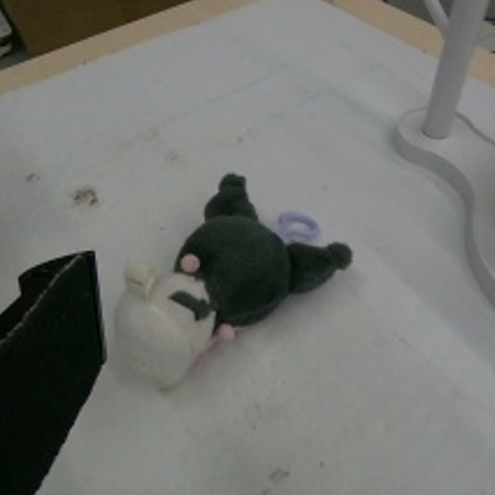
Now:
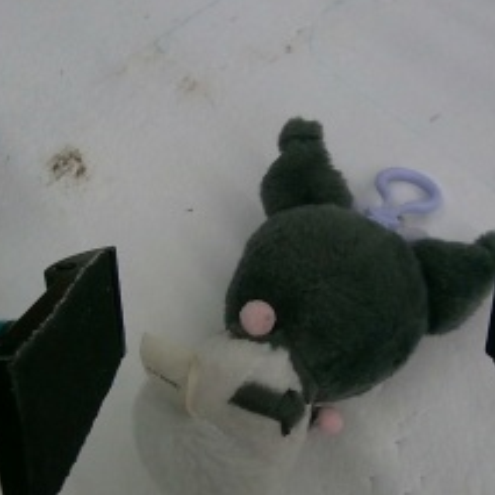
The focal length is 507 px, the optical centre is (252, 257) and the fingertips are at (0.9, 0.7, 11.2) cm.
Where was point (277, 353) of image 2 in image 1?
[198, 281]
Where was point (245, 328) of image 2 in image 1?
[182, 267]
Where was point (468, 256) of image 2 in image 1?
[317, 252]
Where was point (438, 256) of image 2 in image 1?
[300, 251]
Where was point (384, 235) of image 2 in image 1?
[269, 234]
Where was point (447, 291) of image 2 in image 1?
[302, 268]
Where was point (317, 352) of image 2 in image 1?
[220, 284]
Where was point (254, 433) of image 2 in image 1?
[180, 314]
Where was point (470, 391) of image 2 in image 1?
[318, 337]
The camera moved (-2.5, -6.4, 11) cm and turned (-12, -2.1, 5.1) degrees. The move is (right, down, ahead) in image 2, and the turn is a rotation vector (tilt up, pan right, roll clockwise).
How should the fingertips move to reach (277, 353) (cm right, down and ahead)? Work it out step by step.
Match in image 1: (198, 281)
Lens distortion: small
Without the rotation = (198, 281) rotated by (12, 2.1, -5.1) degrees = (214, 178)
Parallax in y = 178 − 353 = -175 px
Pixels from centre = 178 − 257 = -79 px
Depth = (focal length × move down − pixels from centre × move ahead) / parallax = (507 × (-6.4) − (-79) × 11) / (-175) = (-3244.8 − (-869)) / (-175) = -2375.8 / (-175) = 13.6 cm
Right of the camera = (x − centre x) × depth / focal length = (277 − 252) × 13.6 / 507 = 0.7 cm
Down from the camera = (y − centre y) × depth / focal length = (353 − 257) × 13.6 / 507 = 2.6 cm
From the fingertips = (right, down, depth) − fingertips = (0.7, 2.6, 13.6) − (0.9, 0.7, 11.2) = (-0.2, 1.9, 2.4) cm
Between the fingers? no
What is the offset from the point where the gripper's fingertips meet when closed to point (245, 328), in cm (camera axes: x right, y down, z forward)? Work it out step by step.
Match in image 1: (182, 267)
Lens distortion: small
Without the rotation = (182, 267) rotated by (12, 2.1, -5.1) degrees = (196, 165)
Parallax in y = 165 − 328 = -163 px
Pixels from centre = 165 − 257 = -92 px
Depth = (focal length × move down − pixels from centre × move ahead) / parallax = (507 × (-6.4) − (-92) × 11) / (-163) = (-3244.8 − (-1012)) / (-163) = -2232.8 / (-163) = 13.7 cm
Right of the camera = (x − centre x) × depth / focal length = (245 − 252) × 13.7 / 507 = -0.2 cm
Down from the camera = (y − centre y) × depth / focal length = (328 − 257) × 13.7 / 507 = 1.9 cm
From the fingertips = (right, down, depth) − fingertips = (-0.2, 1.9, 13.7) − (0.9, 0.7, 11.2) = (-1.1, 1.2, 2.5) cm
Between the fingers? no
